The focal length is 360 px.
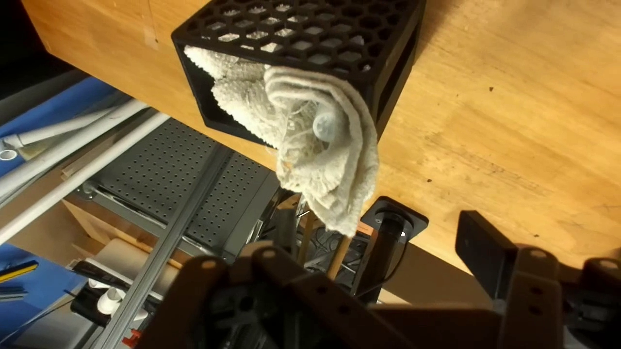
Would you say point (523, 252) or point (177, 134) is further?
point (177, 134)

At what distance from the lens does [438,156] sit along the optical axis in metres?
0.392

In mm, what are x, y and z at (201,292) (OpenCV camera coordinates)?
(-31, 32, 98)

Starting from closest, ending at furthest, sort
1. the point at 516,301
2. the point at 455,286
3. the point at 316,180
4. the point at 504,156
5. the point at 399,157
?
the point at 516,301 < the point at 316,180 < the point at 504,156 < the point at 399,157 < the point at 455,286

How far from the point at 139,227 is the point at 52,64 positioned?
19.73 inches

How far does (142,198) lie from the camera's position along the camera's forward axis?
3.567 feet

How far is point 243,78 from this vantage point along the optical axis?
26.4 cm

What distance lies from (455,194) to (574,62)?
195 millimetres

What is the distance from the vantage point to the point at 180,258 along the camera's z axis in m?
1.042

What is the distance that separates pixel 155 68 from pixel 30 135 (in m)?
0.853

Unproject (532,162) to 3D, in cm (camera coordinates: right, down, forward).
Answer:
(21.3, -1.3, 34.5)

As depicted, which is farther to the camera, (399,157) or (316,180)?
(399,157)

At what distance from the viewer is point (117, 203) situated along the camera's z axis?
1.031 meters

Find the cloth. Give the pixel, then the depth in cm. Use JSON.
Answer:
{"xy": [334, 165], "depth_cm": 17.9}

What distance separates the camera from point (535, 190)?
0.368 metres

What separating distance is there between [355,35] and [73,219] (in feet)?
5.517

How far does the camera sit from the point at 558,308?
8.6 cm

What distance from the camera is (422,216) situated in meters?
0.482
